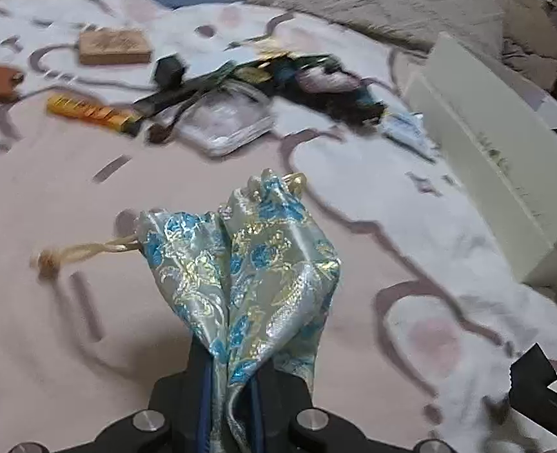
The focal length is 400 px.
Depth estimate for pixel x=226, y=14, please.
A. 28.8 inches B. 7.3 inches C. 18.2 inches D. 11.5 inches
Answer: C
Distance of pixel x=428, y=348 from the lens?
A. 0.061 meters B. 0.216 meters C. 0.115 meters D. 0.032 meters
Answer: B
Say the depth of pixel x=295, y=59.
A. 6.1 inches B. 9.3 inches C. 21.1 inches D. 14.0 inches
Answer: D
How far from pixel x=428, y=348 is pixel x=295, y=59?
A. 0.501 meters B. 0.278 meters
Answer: B
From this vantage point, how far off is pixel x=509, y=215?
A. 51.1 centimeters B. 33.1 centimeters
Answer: B
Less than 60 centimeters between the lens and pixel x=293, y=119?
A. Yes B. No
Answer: A
